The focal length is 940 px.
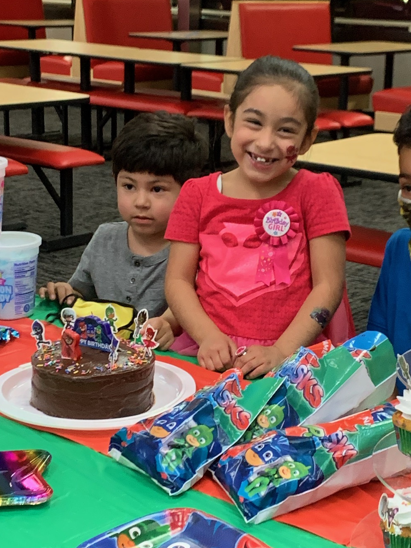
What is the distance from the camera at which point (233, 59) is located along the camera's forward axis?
573cm

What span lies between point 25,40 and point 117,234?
559 cm

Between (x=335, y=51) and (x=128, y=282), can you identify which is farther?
(x=335, y=51)

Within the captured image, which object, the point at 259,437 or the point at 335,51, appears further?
the point at 335,51

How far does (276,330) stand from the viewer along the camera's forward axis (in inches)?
77.1

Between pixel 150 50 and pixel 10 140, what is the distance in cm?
182

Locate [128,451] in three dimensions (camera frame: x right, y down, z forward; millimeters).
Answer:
(-106, 244, 1300)

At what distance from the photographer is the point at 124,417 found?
1461 mm

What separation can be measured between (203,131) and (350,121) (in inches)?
124

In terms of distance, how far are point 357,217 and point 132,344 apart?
3.90 metres

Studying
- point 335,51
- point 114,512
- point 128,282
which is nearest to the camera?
point 114,512

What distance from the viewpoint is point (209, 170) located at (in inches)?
246

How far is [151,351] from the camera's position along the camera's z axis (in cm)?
152

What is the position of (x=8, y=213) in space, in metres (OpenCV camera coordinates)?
(-1.11, -0.34, 5.36)

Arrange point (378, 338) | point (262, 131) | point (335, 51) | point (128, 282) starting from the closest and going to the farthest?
1. point (378, 338)
2. point (262, 131)
3. point (128, 282)
4. point (335, 51)

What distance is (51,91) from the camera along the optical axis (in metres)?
4.77

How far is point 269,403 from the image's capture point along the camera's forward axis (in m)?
1.38

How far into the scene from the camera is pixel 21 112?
31.0 feet

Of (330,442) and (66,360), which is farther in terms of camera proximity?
(66,360)

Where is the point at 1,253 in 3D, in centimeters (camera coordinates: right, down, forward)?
(-42, -4, 195)

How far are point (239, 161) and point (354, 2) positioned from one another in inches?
261

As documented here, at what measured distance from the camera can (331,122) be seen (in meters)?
5.23

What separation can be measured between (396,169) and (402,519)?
198 cm
